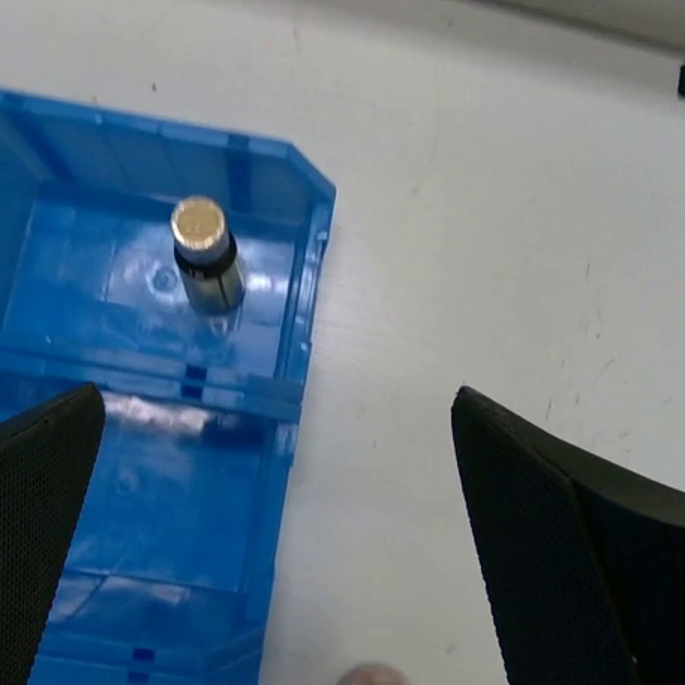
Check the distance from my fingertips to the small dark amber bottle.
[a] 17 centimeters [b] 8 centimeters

[a]

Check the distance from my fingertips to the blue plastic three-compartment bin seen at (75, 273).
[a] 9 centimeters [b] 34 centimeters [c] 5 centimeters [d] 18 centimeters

[b]

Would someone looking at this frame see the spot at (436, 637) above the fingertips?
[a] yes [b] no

[b]

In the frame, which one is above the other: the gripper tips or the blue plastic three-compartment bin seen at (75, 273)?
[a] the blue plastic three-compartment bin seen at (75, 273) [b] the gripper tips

[a]

